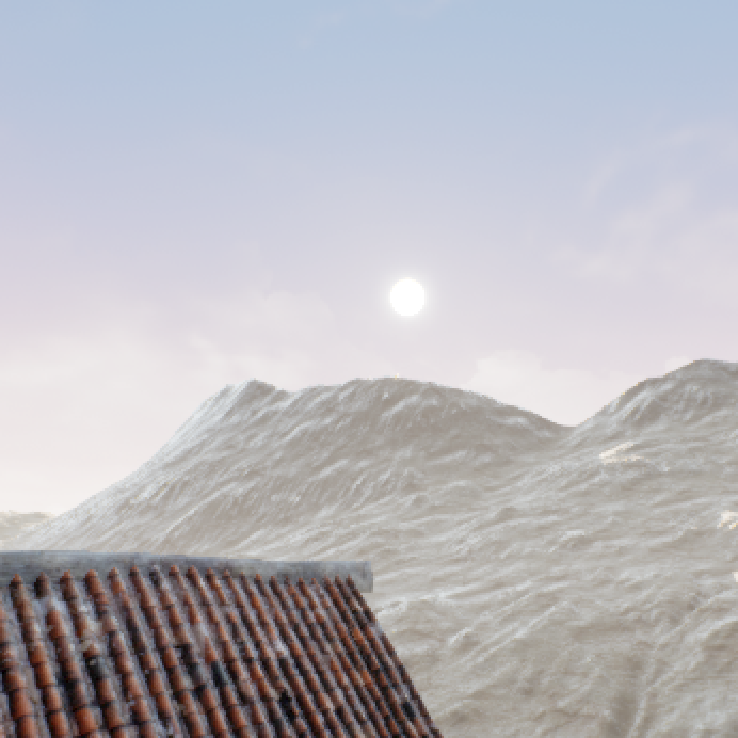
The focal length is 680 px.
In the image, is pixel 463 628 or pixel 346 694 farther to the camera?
pixel 463 628

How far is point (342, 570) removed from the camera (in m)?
8.04

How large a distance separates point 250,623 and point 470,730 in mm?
29351

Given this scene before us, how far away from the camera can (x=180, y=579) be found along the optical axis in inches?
245

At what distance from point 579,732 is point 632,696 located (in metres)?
4.45

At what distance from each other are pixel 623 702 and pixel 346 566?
1187 inches

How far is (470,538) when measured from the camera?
65.7 meters

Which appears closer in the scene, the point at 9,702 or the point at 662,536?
the point at 9,702

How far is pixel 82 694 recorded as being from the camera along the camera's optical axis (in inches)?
186

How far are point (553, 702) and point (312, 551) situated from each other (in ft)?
146

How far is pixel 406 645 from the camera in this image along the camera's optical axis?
1612 inches

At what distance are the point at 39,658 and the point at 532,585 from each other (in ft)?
159

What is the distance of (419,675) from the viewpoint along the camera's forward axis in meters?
37.1

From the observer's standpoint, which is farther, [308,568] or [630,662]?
[630,662]

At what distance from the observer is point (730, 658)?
107ft

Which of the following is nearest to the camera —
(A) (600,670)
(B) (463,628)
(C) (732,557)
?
(A) (600,670)

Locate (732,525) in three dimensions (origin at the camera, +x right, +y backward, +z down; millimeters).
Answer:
(30175, -52963, 13288)

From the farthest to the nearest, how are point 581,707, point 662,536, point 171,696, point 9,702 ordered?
point 662,536 > point 581,707 > point 171,696 > point 9,702

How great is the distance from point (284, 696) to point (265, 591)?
1.26 metres

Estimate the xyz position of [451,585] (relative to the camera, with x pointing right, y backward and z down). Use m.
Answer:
(6.85, -53.59, 18.23)

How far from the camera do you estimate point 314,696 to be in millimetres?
6094

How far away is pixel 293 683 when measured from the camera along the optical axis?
6053 millimetres

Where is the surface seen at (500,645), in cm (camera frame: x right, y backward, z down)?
(798, -3855, 1695)
